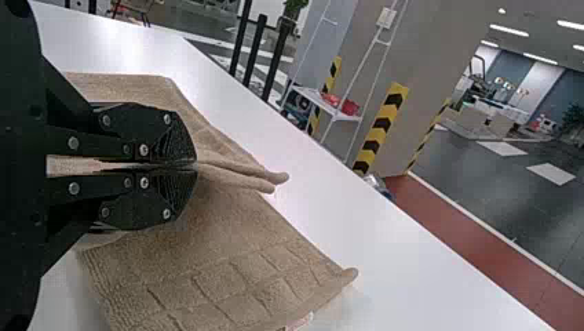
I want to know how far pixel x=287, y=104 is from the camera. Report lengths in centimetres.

299.6 cm

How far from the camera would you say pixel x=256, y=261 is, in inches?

9.8 in

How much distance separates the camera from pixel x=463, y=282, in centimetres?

33.0 cm

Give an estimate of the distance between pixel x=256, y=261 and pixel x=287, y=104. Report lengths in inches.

111.5 in

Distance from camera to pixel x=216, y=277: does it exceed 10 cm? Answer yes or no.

yes

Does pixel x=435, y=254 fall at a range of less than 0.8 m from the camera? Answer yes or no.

yes

